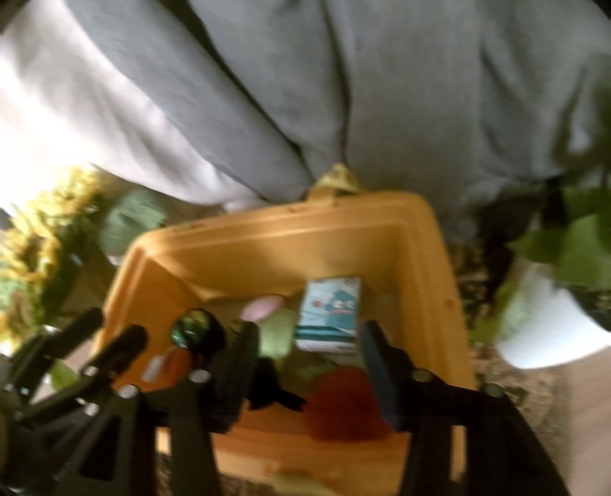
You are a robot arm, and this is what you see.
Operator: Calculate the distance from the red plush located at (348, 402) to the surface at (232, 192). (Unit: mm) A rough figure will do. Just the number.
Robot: 299
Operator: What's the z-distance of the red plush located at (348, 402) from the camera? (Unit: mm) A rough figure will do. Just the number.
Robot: 165
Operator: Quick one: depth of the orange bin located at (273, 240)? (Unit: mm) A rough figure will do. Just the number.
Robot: 221
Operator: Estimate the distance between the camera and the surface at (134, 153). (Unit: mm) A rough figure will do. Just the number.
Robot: 241
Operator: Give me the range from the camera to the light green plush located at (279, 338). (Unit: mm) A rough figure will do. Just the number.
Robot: 209
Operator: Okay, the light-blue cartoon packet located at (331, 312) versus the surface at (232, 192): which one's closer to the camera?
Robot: light-blue cartoon packet located at (331, 312)
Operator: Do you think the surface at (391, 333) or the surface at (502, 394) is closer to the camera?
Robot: surface at (502, 394)
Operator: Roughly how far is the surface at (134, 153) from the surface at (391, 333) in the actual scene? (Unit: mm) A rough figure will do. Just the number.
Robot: 352
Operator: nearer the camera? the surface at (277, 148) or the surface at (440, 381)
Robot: surface at (440, 381)
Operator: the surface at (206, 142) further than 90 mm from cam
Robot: yes
